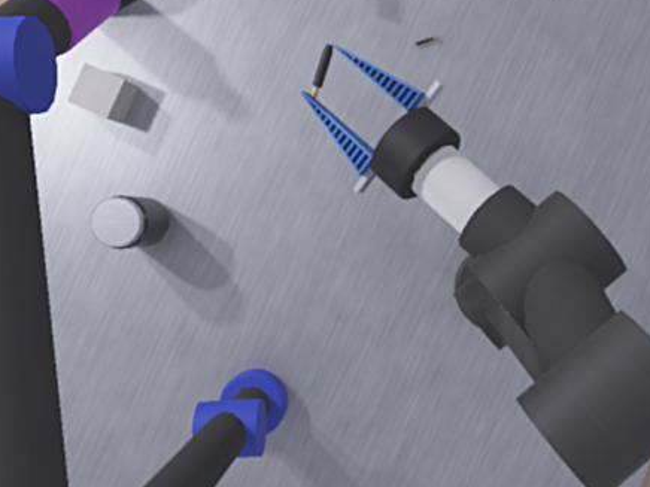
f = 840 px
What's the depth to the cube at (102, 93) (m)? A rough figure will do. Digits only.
1.15
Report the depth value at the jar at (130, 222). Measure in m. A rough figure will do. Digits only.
1.09
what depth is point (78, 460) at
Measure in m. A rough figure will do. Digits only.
1.23
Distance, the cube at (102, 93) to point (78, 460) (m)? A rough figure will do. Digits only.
0.51
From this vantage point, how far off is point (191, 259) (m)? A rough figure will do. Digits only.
1.21
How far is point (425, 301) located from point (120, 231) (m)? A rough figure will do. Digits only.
0.42
